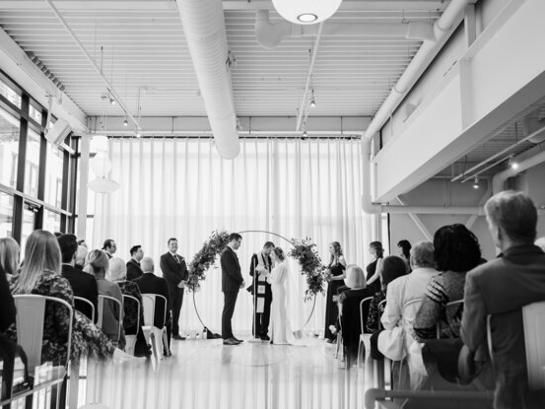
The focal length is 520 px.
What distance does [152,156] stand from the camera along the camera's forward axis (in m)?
10.5

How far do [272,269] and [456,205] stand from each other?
538 centimetres

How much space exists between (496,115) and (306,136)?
228 inches

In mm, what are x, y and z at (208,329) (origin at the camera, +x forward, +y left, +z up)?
(9464, 1170, -2278)

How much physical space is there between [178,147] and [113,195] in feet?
5.36

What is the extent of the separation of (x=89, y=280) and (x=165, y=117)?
7.44 metres

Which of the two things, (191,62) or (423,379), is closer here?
(423,379)

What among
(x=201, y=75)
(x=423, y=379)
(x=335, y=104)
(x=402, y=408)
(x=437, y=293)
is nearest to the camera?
(x=402, y=408)

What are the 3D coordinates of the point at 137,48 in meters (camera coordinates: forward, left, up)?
(7.31, 1.90, 2.19)

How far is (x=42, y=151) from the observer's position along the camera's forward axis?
9135 mm

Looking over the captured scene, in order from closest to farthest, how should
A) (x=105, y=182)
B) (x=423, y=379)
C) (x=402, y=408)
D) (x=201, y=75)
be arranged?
(x=402, y=408)
(x=423, y=379)
(x=201, y=75)
(x=105, y=182)

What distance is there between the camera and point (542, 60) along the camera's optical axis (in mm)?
4027

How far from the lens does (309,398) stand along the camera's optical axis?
1.27m

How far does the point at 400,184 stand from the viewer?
27.9 ft

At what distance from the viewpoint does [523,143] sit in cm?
955

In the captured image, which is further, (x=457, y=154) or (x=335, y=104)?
(x=335, y=104)

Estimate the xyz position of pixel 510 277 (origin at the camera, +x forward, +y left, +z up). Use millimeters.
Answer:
(2015, -899, -277)

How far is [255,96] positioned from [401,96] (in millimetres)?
2500

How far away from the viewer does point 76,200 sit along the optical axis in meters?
10.4

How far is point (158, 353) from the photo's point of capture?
5282mm

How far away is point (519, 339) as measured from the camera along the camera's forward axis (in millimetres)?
1989

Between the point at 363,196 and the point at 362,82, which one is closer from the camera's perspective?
the point at 362,82

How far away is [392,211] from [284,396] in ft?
31.5
